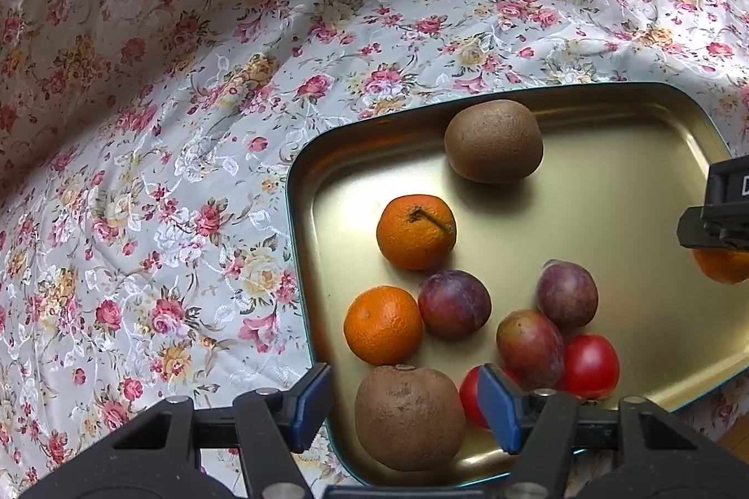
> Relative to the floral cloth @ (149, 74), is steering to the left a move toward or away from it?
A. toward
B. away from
A
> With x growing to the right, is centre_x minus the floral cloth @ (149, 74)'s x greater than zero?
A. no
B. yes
B
